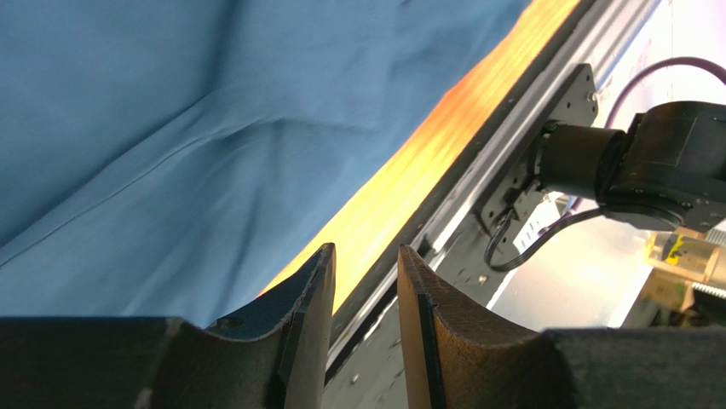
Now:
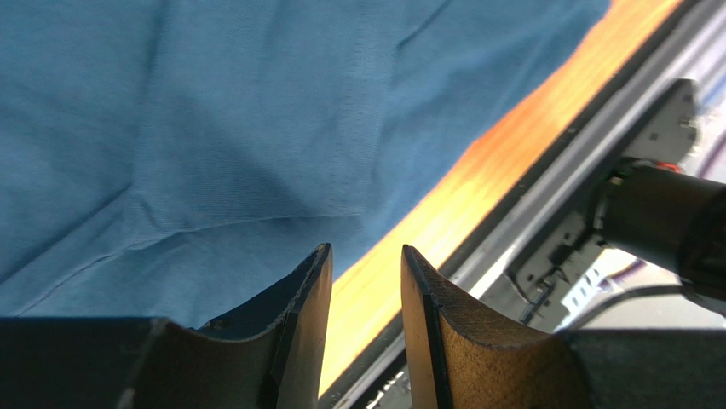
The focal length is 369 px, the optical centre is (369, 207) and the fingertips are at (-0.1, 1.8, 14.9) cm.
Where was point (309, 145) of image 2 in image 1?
[342, 71]
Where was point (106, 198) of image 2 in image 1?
[189, 102]
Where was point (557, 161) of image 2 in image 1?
[504, 123]
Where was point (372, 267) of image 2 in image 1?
[376, 192]
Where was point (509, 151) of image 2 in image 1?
[471, 106]
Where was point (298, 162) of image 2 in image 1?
[334, 85]
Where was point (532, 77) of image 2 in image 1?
[486, 43]
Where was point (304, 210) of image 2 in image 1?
[338, 122]
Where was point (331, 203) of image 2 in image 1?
[357, 119]
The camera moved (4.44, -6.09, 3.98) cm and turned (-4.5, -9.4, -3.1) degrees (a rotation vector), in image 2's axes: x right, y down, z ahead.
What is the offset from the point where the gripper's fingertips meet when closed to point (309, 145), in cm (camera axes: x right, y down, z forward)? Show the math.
In image 1: (342, 71)
Lens distortion: small
Corrected for the turn = (342, 71) rotated by (4.5, 9.4, 3.1) degrees = (411, 37)
Disparity in y = 37 - 145 = -108 px
Pixels from centre = 37 - 207 = -170 px
Depth = (focal length * move down - pixels from centre * move ahead) / disparity = (369 * (-6.09) - (-170) * 3.98) / (-108) = (-2247.21 - (-676.6)) / (-108) = -1570.61 / (-108) = 14.5 cm
Right of the camera = (x - centre x) * depth / focal length = (309 - 369) * 14.5 / 369 = -2.4 cm
Down from the camera = (y - centre y) * depth / focal length = (145 - 207) * 14.5 / 369 = -2.4 cm
From the fingertips = (right, down, depth) - fingertips = (-2.4, -2.4, 14.5) - (-0.1, 1.8, 14.9) = (-2.3, -4.2, -0.4) cm
Would the fingertips close on that exact spot? no
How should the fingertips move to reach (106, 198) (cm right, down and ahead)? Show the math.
In image 1: (189, 102)
Lens distortion: small
Corrected for the turn = (189, 102) rotated by (4.5, 9.4, 3.1) degrees = (262, 70)
Disparity in x = 262 - 106 = 156 px
Pixels from centre = 262 - 369 = -107 px
Depth = (focal length * move right - pixels from centre * move ahead) / disparity = (369 * 4.44 - (-107) * 3.98) / 156 = (1638.36 - (-425.86)) / 156 = 2064.22 / 156 = 13.2 cm
Right of the camera = (x - centre x) * depth / focal length = (106 - 369) * 13.2 / 369 = -9.4 cm
Down from the camera = (y - centre y) * depth / focal length = (198 - 207) * 13.2 / 369 = -0.3 cm
From the fingertips = (right, down, depth) - fingertips = (-9.4, -0.3, 13.2) - (-0.1, 1.8, 14.9) = (-9.3, -2.1, -1.7) cm
Would the fingertips close on that exact spot? no
